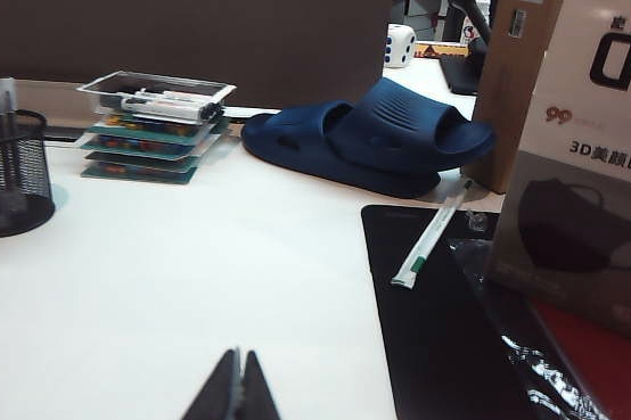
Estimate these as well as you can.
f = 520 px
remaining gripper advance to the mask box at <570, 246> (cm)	25
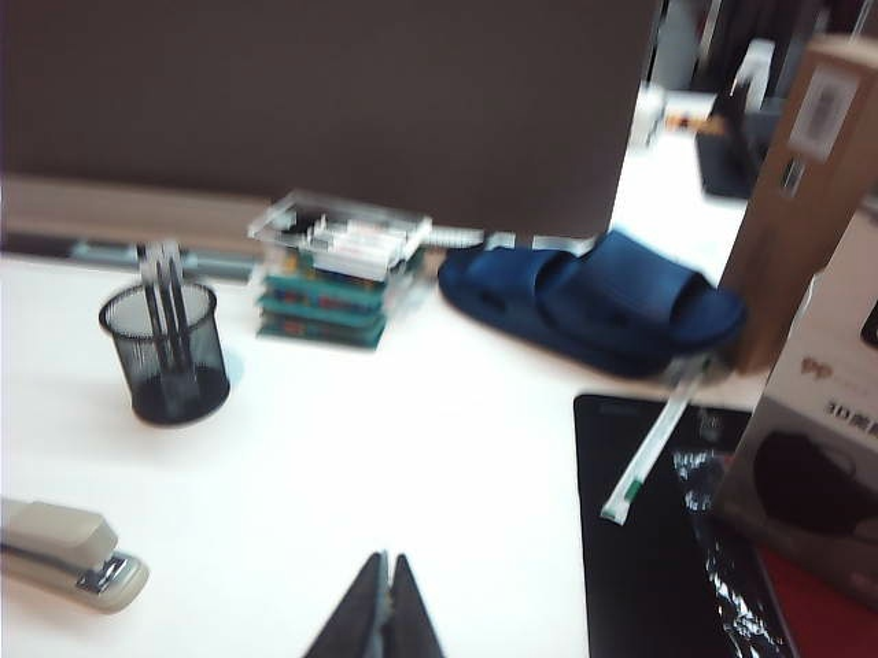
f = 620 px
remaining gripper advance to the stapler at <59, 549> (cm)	19
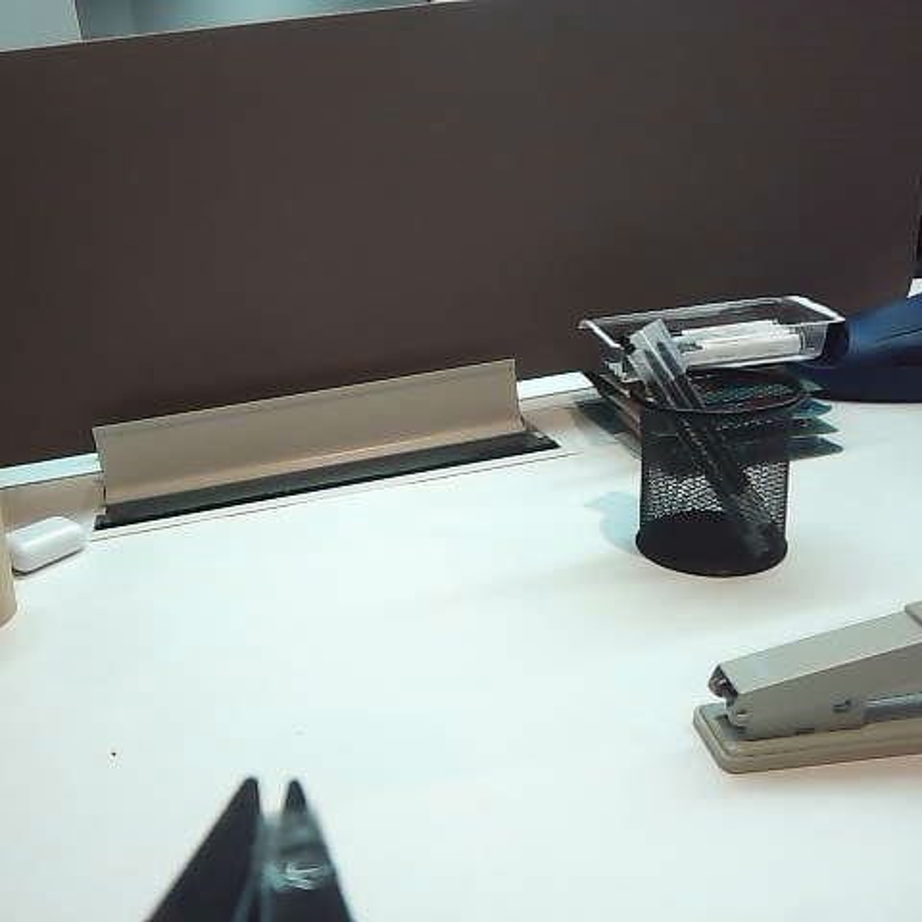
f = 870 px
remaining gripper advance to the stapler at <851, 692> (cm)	20
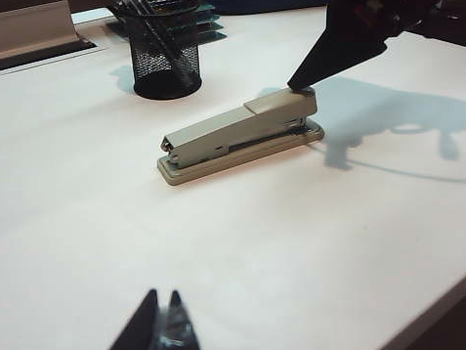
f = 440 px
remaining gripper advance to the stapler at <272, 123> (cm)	29
